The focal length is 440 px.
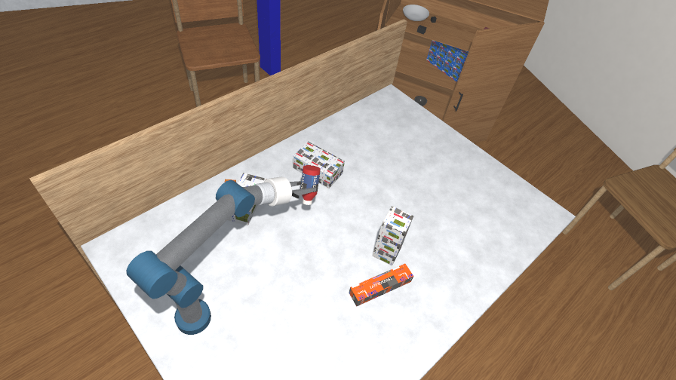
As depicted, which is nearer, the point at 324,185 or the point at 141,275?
the point at 141,275

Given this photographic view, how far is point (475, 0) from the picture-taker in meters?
2.440

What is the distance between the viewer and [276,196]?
123.4 cm

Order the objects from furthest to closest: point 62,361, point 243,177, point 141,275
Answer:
point 62,361, point 243,177, point 141,275

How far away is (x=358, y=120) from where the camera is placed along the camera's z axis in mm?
1813

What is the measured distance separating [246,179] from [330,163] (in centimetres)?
30.0

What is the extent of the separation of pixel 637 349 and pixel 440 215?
146.5 centimetres

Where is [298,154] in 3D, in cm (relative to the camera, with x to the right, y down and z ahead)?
(-14.2, -12.8, 156.2)

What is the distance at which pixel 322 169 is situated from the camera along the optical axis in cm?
152.8

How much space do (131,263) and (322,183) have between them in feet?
2.526

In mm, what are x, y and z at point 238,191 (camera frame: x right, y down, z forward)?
(-263, 3, 1155)

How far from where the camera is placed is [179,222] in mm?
1416

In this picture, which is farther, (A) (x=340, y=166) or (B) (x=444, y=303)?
(A) (x=340, y=166)

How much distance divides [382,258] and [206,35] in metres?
2.027

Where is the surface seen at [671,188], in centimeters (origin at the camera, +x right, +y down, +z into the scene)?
(172.6, -1.0, 225.3)

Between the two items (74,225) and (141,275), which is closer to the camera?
(141,275)

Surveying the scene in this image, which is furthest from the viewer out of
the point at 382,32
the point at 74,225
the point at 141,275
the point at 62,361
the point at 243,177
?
the point at 62,361

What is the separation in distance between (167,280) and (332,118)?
1.056 metres

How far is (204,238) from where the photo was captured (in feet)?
3.430

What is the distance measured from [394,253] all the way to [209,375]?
61.7 centimetres

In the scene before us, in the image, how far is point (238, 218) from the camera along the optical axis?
141.1cm

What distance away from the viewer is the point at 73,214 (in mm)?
1235

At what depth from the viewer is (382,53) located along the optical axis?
1786 millimetres
